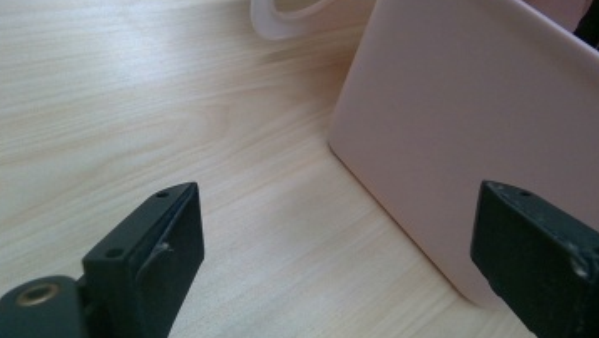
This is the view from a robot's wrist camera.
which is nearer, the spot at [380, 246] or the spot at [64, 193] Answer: The spot at [64, 193].
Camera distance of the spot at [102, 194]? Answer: 19.2 cm.
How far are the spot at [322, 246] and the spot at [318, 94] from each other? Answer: 12.8 cm.
